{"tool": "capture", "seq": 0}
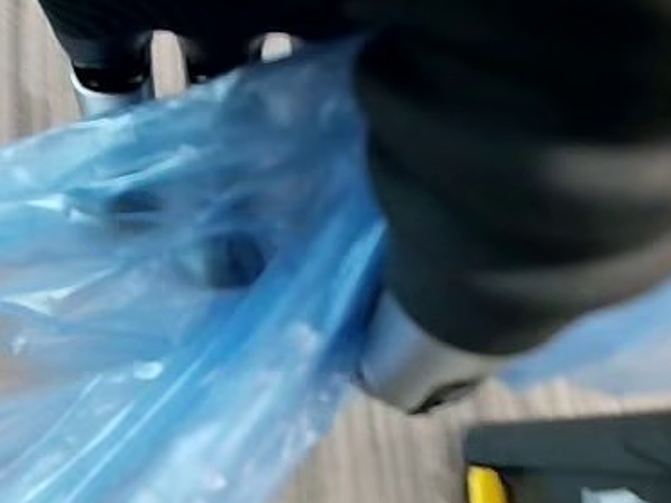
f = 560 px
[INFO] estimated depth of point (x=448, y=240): 0.07 m
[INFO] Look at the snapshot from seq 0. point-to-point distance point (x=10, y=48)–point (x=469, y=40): 0.72 m
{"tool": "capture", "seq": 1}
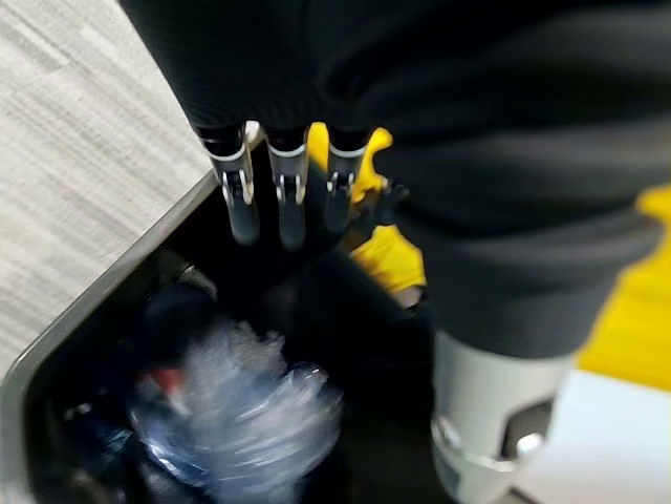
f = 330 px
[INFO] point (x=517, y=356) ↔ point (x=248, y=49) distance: 0.08 m
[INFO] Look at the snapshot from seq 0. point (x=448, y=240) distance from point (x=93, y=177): 0.10 m
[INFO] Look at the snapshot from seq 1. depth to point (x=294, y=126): 0.09 m
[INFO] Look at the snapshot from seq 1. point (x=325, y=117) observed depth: 0.08 m
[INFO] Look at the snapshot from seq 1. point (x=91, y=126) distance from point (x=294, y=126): 0.54 m
